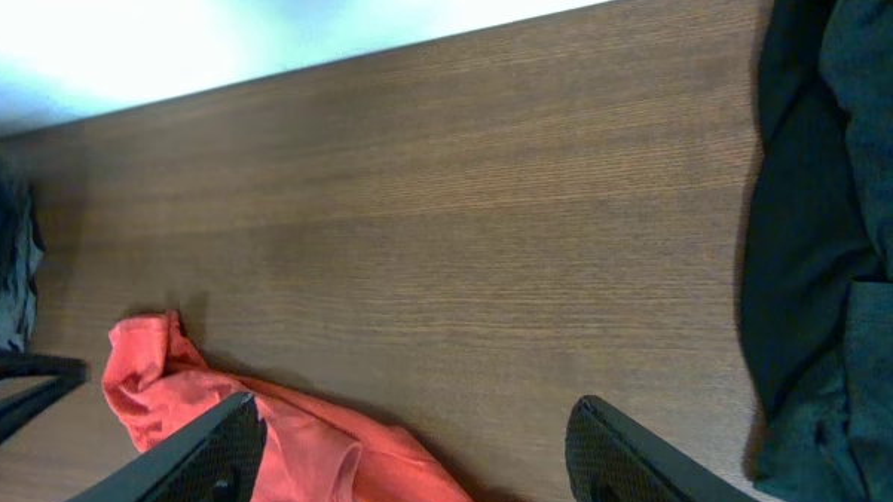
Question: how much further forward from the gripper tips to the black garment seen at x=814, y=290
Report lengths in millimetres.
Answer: Ignoring sideways offset, the black garment seen at x=814, y=290 is ahead of the fingertips along the tool axis by 171 mm.

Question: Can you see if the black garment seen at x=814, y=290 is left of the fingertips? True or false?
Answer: False.

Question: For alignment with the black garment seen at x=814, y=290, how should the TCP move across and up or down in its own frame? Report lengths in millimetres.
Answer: The alignment correction needed for the black garment seen at x=814, y=290 in the gripper's frame is 232 mm right and 69 mm down.

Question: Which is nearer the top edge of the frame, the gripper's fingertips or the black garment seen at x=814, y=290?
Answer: The black garment seen at x=814, y=290 is nearer the top of the frame than the gripper's fingertips.

